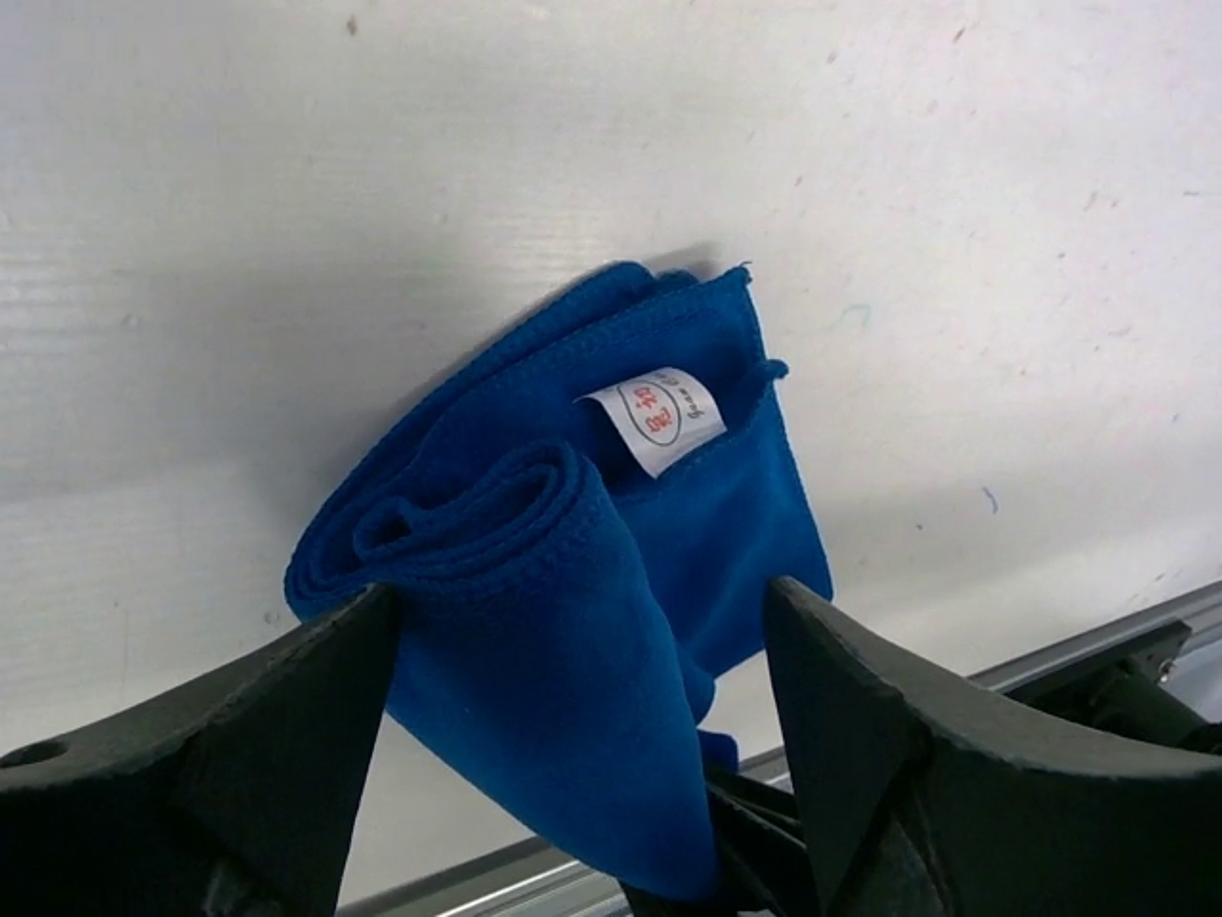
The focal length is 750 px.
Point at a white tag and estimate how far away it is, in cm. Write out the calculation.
Pixel: (663, 411)
Opposite edges: (636, 377), (687, 453)
Span in pixels = sqrt((687 - 636)^2 + (453 - 377)^2) = 92 px
Real span ≈ 2.3 cm
Distance from the camera = focal length * real span / span in pixels = 750 * 2.3 / 92 = 18.7 cm
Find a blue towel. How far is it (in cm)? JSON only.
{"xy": [579, 591], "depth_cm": 13.5}
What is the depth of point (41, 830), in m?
0.055
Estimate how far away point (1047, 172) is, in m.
0.246
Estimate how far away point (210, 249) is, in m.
0.149
